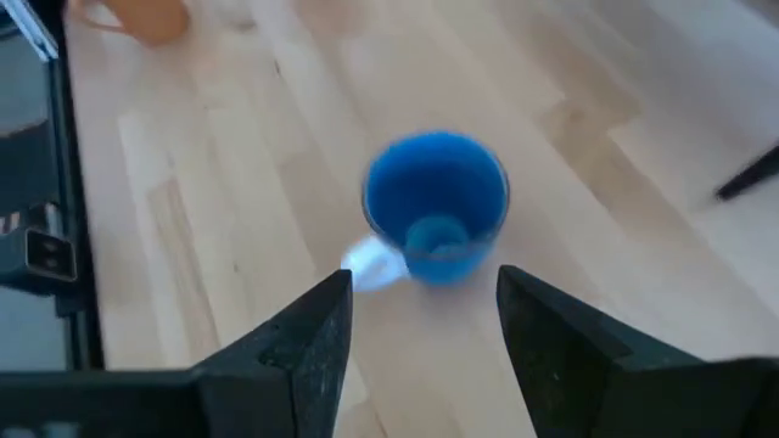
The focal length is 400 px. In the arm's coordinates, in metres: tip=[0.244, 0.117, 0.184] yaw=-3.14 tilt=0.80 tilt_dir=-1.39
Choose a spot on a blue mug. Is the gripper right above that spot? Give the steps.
Blue mug: pixel (436, 207)
Spot straight below the gripper: (451, 358)
Offset right in the image ~ -0.005 m
Offset up in the image ~ 0.109 m
Image right, in the arm's axes = (cos(yaw), sin(yaw)) = (cos(-3.14), sin(-3.14)) = (-1.000, -0.002)
Image up, in the arm's axes = (-sin(yaw), cos(yaw)) = (0.002, -1.000)
Move = offset right * image right + offset up * image up = -0.005 * (-1.000, -0.002) + 0.109 * (0.002, -1.000) = (0.005, -0.109) m
New position = tip + move = (0.244, 0.117) + (0.005, -0.109) = (0.249, 0.008) m
Length of the move = sqrt(0.005**2 + (-0.109)**2) = 0.109 m
Lined up (within 0.02 m)? 0.109 >= 0.02, so no
